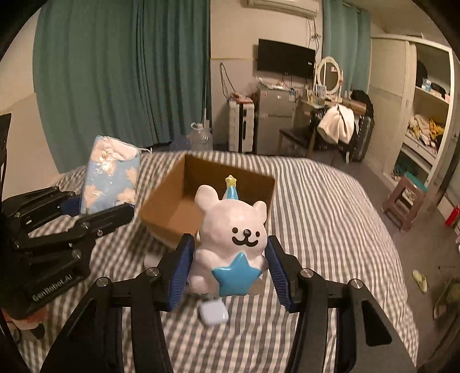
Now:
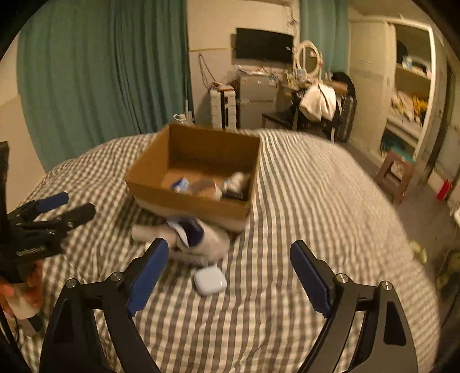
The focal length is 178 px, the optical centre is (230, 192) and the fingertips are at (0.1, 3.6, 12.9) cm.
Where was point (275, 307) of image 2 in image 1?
[268, 340]
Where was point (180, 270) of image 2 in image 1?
[187, 300]
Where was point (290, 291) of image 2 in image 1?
[284, 328]
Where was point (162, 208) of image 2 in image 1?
[171, 243]
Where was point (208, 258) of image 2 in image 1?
[214, 292]
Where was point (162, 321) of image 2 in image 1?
[168, 343]
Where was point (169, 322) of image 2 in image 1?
[174, 345]
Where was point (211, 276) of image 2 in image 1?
[215, 308]
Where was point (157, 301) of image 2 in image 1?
[165, 326]
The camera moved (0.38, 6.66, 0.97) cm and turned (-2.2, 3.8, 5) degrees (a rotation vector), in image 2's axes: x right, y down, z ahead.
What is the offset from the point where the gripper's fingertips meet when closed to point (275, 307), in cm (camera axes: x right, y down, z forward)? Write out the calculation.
Same point in image 1: (268, 340)
Lens distortion: too large to triangulate
Depth by eye ≈ 23.1 cm
Right of the camera ≈ 7.1 cm
Down from the camera ≈ 18.1 cm
From the fingertips = (right, down, depth) - fingertips = (7.1, 18.1, 23.1) - (0.1, 3.6, 12.9) = (7.0, 14.5, 10.2) cm
Is that point where the fingertips would close? no
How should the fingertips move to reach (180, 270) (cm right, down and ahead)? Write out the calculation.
Same point in image 1: (187, 300)
Lens distortion: too large to triangulate
Depth by eye ≈ 27.8 cm
Right of the camera ≈ -8.7 cm
Down from the camera ≈ 13.5 cm
From the fingertips = (right, down, depth) - fingertips = (-8.7, 13.5, 27.8) - (0.1, 3.6, 12.9) = (-8.8, 9.9, 14.9) cm
Is that point where the fingertips would close? no
